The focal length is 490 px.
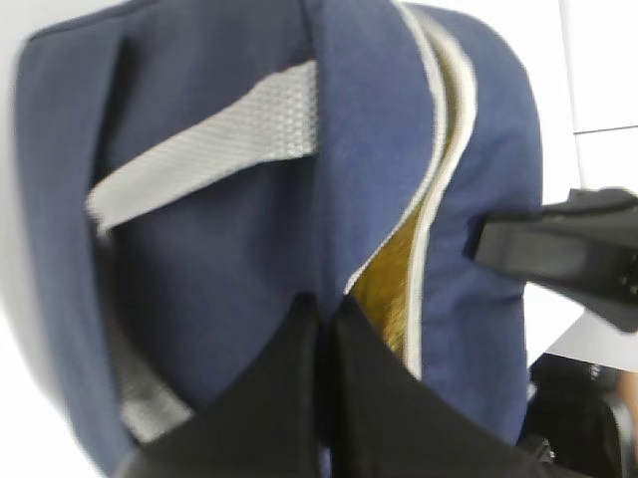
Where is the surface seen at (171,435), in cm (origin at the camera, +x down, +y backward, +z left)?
(2.6, -6.1, 1.8)

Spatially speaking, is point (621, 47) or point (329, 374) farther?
point (621, 47)

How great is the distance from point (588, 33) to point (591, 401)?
679mm

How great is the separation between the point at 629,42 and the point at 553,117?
0.466 ft

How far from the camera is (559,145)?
69.9cm

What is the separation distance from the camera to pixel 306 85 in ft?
0.345

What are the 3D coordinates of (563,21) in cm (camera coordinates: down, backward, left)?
(-29.4, -72.2, -35.7)

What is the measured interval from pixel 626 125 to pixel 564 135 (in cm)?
8.5

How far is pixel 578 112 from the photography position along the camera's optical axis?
0.740 meters

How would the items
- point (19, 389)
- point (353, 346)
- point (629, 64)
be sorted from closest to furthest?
point (353, 346), point (19, 389), point (629, 64)

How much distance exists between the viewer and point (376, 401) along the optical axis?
2.86 inches

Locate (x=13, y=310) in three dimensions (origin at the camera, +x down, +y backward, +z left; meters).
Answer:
(0.053, -0.299, 0.185)

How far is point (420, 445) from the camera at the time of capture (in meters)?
0.060

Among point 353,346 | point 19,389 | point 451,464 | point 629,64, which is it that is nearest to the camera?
point 451,464

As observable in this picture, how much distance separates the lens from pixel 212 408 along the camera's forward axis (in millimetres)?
69

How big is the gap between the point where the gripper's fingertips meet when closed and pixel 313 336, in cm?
2.6

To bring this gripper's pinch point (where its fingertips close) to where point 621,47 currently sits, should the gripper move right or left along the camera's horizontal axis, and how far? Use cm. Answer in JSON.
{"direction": "right", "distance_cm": 42.0}

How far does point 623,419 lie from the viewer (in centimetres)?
89.9

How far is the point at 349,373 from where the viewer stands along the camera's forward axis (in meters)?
0.082

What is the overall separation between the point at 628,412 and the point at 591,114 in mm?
563

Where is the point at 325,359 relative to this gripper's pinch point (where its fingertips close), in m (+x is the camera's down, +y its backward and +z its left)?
(-0.002, 0.015, 0.001)

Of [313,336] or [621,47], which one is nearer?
[313,336]

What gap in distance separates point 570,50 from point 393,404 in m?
0.802

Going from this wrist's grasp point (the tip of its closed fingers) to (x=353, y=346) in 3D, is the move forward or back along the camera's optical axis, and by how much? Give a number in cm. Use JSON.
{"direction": "back", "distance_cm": 2.9}

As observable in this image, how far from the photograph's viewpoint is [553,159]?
688mm

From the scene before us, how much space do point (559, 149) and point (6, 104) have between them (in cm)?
66.4

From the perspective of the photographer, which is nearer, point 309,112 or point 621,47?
point 309,112
